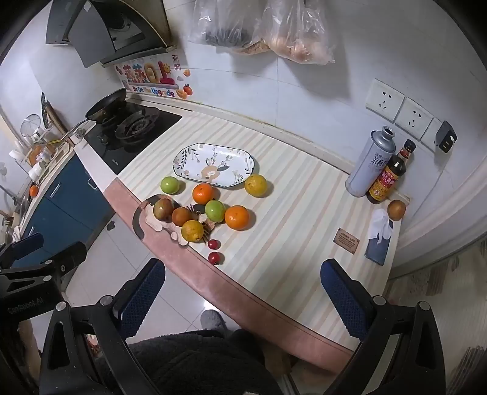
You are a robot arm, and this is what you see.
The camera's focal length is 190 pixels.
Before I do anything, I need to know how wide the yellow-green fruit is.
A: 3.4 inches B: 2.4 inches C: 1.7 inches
B
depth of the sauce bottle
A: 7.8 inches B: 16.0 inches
B
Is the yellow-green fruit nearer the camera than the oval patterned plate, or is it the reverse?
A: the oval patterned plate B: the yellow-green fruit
B
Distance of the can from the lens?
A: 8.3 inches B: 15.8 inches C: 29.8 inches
B
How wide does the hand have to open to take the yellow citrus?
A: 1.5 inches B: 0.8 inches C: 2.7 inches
C
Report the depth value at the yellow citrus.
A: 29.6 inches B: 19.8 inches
B
